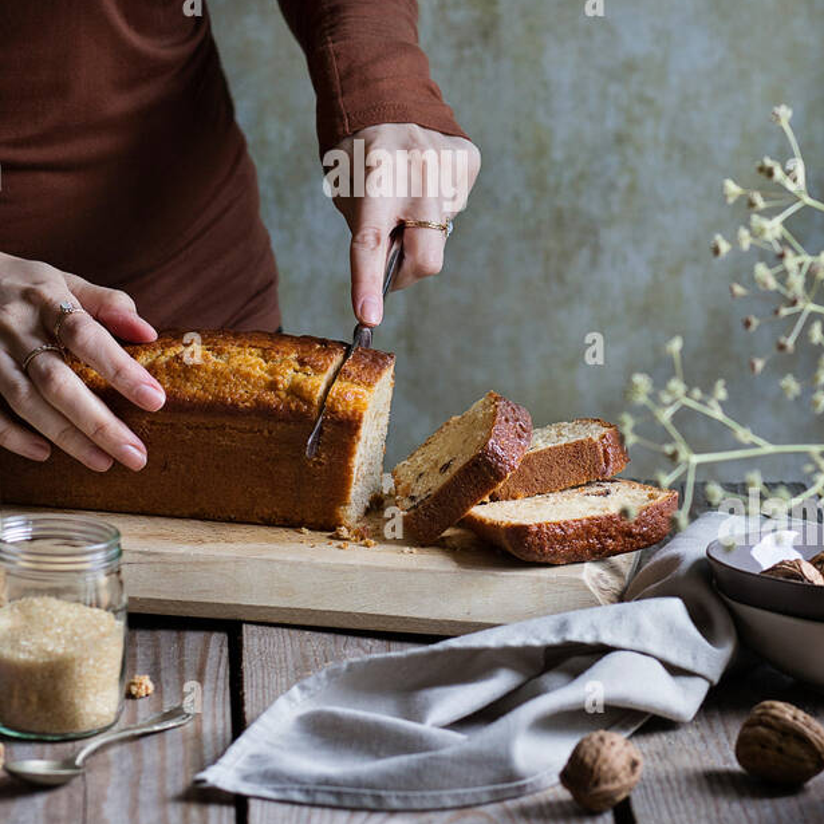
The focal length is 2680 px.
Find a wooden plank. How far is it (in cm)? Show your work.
Position in the image: (343, 580)
Endpoints: (127, 564), (619, 595)
Size in the image = sqrt((619 - 127)^2 + (595 - 564)^2) = 493 px
Actual size: about 25.0 cm
Depth = focal length * actual size / size in the image = 2680 * 25.0 / 493 = 135.9 cm
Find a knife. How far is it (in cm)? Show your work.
Position in the image: (357, 338)
Endpoints: (308, 457), (401, 225)
Size in the image = sqrt((401 - 308)^2 + (457 - 225)^2) = 250 px
Actual size: about 13.8 cm
Depth = focal length * actual size / size in the image = 2680 * 13.8 / 250 = 147.9 cm
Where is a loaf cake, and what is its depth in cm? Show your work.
Position in the image: (232, 434)
Endpoints: (0, 472), (389, 409)
Size in the image = sqrt((389 - 0)^2 + (472 - 409)^2) = 394 px
Actual size: about 20.9 cm
Depth = focal length * actual size / size in the image = 2680 * 20.9 / 394 = 142.2 cm
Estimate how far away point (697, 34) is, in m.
2.06
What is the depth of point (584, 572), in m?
1.36
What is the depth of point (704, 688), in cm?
125.9
